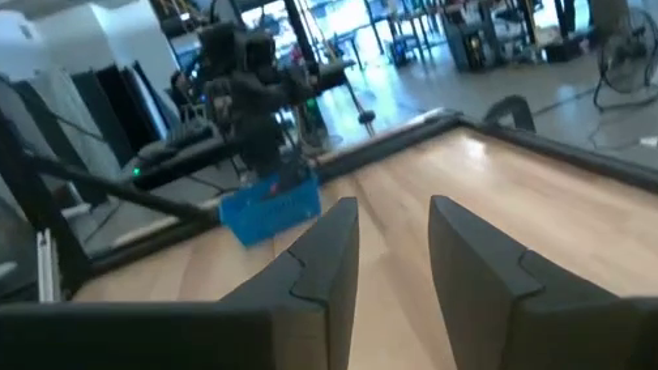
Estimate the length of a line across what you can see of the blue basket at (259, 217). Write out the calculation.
True span ≈ 14.2 cm
Opposite edges: (227, 225), (318, 186)
Apparent span = √((318 - 227)² + (225 - 186)²) = 99 px
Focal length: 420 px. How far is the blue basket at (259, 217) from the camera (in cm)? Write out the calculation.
Distance from the camera = focal length · true span / apparent span = 420 · 14.2 / 99 = 60.2 cm
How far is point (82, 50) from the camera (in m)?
4.786
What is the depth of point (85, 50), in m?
4.794
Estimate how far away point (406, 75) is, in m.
5.373
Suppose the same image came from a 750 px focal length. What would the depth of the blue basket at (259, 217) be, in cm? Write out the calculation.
Distance from the camera = focal length · true span / apparent span = 750 · 14.2 / 99 = 107.6 cm
